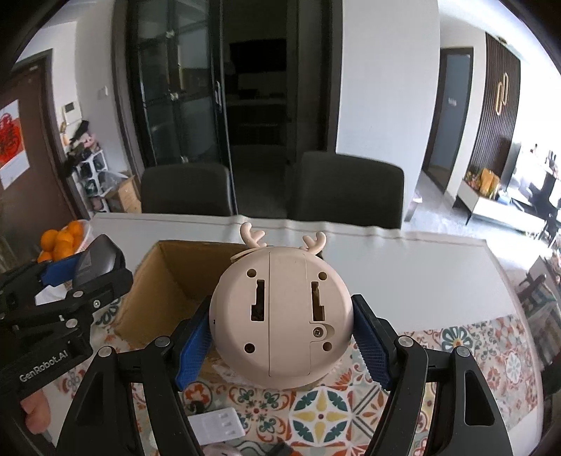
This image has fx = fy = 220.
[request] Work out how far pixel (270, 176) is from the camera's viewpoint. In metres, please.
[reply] 2.31
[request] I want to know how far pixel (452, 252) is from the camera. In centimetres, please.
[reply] 47
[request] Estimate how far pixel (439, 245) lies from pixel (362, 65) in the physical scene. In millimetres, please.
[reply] 1023
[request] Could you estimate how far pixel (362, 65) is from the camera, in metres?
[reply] 0.82
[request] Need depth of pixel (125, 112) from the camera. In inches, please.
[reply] 43
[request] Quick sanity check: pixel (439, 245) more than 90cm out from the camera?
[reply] no
